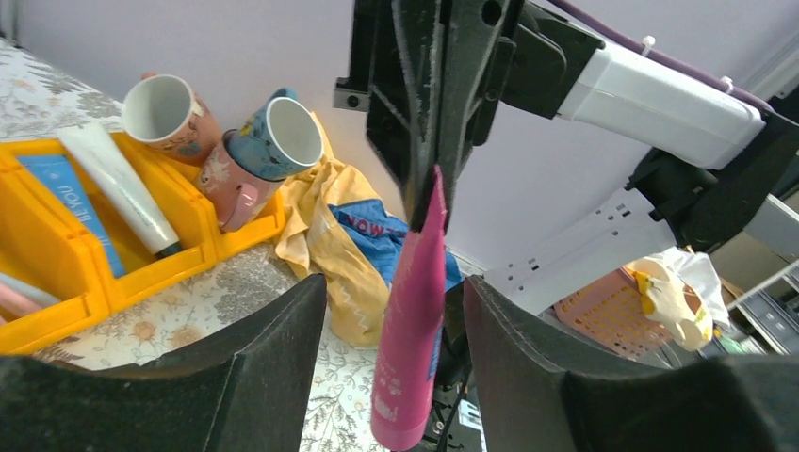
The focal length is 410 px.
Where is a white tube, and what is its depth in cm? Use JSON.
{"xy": [87, 141], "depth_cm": 41.3}
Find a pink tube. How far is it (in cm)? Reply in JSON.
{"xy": [406, 366], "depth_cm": 16.0}
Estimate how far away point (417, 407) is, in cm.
17.7
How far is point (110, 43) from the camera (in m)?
0.632
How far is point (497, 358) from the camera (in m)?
0.100
